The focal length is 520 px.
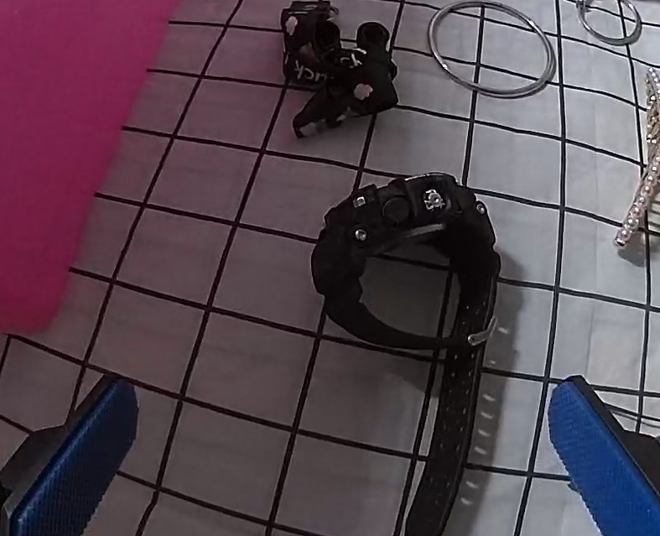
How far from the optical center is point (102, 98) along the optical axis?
21.0 cm

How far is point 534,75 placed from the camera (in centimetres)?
24.6

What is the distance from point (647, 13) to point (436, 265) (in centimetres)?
23.8

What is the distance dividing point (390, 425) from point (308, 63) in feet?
0.53

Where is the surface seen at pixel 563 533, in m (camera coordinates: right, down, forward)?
(0.091, 0.107, 0.170)

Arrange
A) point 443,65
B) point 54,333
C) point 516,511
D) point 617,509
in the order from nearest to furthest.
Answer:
point 617,509
point 516,511
point 54,333
point 443,65

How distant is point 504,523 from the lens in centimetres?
17.4

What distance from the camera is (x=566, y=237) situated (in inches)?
8.35

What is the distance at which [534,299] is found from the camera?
20.4 centimetres

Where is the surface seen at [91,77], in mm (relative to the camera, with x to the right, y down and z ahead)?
(-103, -80, 194)

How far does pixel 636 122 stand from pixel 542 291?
120mm

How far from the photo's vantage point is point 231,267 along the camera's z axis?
0.21 meters

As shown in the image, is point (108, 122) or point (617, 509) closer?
point (617, 509)

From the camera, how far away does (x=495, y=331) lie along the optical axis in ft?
0.66

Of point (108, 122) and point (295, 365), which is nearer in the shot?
point (295, 365)

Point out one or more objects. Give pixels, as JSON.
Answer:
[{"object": "small ring", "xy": [610, 15]}, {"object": "black hair tie", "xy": [336, 67]}, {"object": "large silver bangle", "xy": [489, 49]}, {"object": "black wristwatch", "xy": [409, 251]}]

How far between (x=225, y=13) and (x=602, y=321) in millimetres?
256

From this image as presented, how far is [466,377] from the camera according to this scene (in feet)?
0.60
